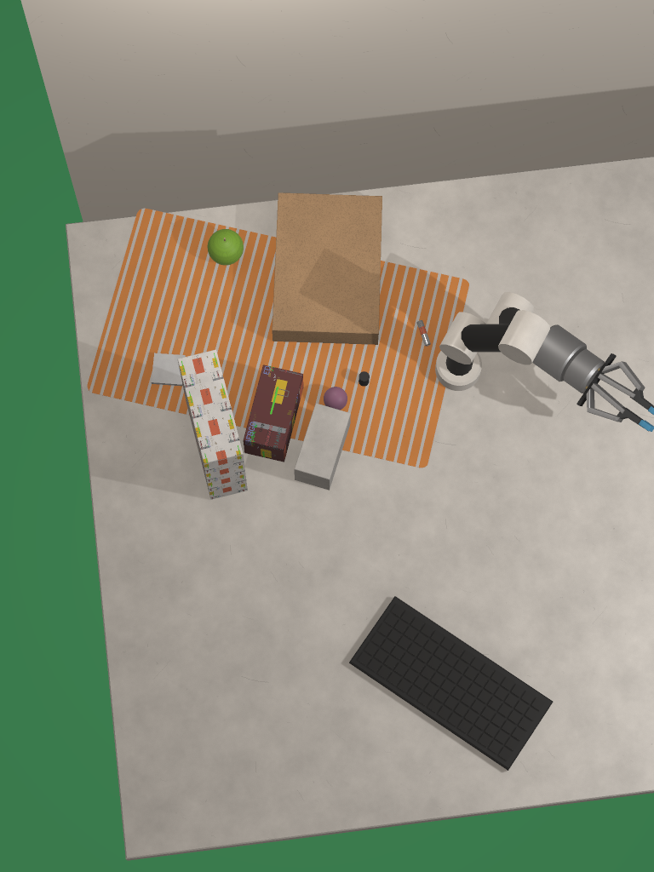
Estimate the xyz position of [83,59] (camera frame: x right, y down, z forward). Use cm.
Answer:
(-41.2, -63.8, 333.4)

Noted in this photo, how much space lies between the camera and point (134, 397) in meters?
3.27

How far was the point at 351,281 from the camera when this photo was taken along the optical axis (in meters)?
3.27

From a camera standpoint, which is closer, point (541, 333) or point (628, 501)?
point (541, 333)

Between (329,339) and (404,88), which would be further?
(404,88)

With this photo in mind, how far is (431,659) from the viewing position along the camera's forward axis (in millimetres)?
3119

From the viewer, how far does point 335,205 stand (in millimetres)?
3313

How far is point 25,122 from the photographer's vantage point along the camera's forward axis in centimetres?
433.5

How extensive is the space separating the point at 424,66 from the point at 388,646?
3.513 ft

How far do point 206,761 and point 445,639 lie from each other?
424 mm

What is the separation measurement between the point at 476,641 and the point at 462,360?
17.69 inches

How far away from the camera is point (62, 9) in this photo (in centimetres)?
317.2

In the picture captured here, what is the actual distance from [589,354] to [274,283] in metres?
0.55

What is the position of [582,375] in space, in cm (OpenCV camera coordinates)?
(39.7, -9.3, 306.3)

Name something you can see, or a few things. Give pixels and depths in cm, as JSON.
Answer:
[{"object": "box", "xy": [213, 424], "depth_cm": 303.5}]

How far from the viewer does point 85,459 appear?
161.56 inches

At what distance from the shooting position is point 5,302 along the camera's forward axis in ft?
13.80

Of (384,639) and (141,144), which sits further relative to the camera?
(141,144)
